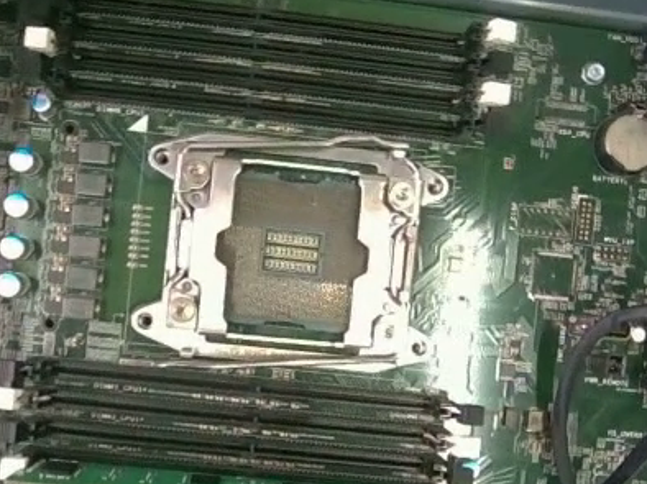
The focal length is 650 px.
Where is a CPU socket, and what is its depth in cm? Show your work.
Position in the image: (289, 271)
Edge pixels: (287, 363), (292, 141)
Span in pixels = sqrt((292 - 287)^2 + (363 - 141)^2) = 222 px
Physical span ≈ 7.6 cm
Depth = focal length * physical span / span in pixels = 650 * 7.6 / 222 = 22.3 cm
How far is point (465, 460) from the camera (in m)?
0.210
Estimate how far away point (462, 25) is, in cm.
22.2
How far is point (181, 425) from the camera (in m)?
0.222
